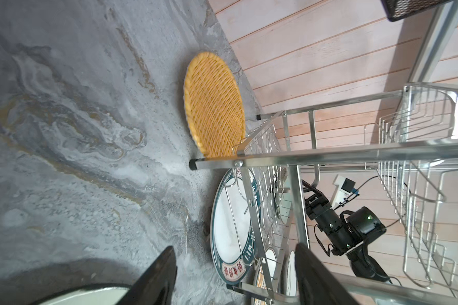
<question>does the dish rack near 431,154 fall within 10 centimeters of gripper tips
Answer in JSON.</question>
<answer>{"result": false}</answer>
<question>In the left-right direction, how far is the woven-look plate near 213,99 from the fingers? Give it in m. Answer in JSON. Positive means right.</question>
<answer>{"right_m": -0.034}</answer>
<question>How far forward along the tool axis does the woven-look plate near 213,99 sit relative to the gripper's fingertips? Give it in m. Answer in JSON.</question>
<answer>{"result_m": 0.249}</answer>
